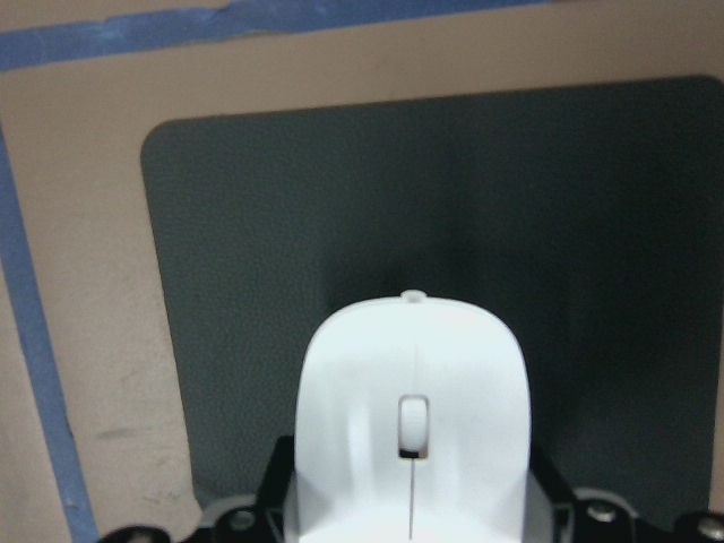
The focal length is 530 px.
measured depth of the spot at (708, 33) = 13.8 centimetres.
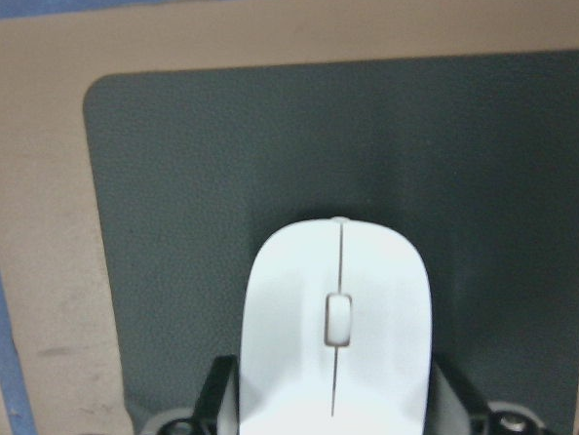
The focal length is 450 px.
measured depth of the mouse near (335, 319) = 13.4 centimetres.
